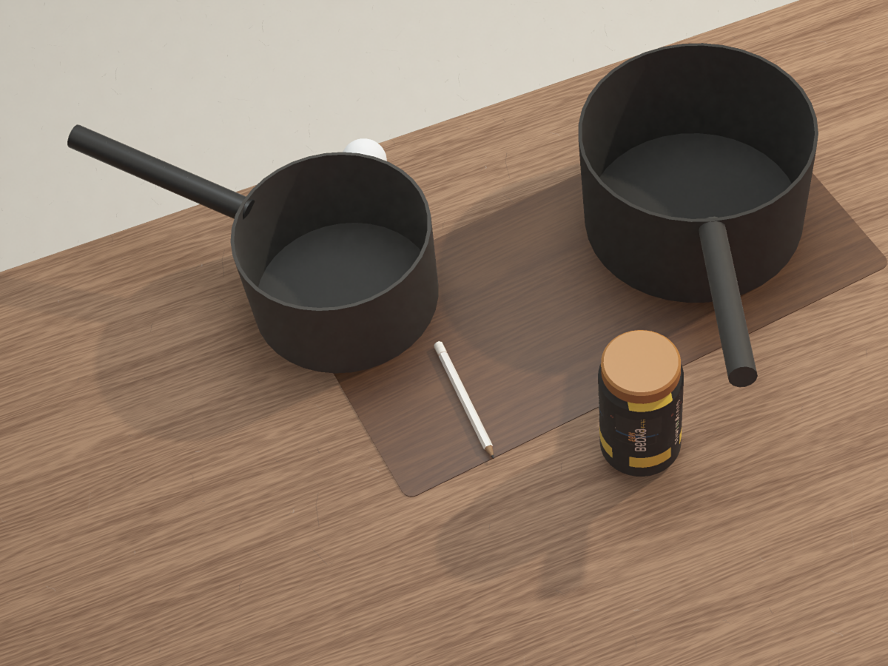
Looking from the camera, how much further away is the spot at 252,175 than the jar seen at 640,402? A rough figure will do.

4 feet

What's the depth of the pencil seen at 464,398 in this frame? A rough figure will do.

5 feet

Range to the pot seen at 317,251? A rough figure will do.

5 feet

